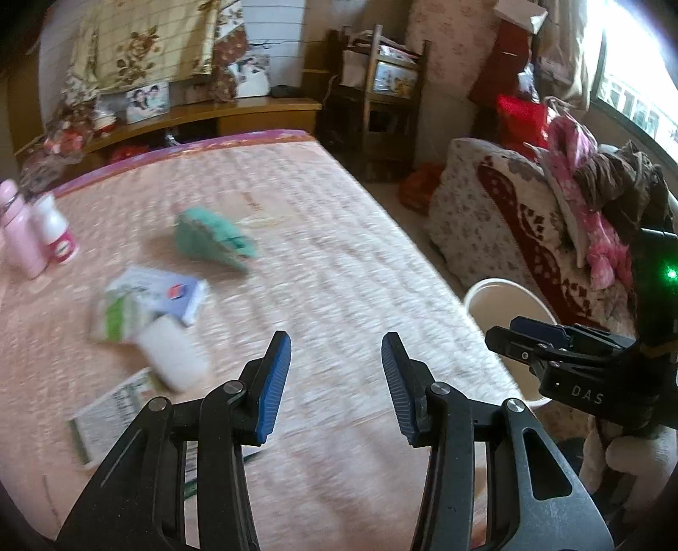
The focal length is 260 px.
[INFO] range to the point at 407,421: 0.071 m
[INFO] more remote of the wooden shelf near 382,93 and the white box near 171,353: The wooden shelf
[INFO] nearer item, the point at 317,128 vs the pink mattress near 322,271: The pink mattress near 322,271
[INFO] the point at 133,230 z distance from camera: 0.299 m
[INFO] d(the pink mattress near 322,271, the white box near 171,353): 0.180 m
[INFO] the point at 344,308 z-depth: 0.262 m
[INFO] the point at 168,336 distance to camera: 0.178 m
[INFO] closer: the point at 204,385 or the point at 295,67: The point at 204,385
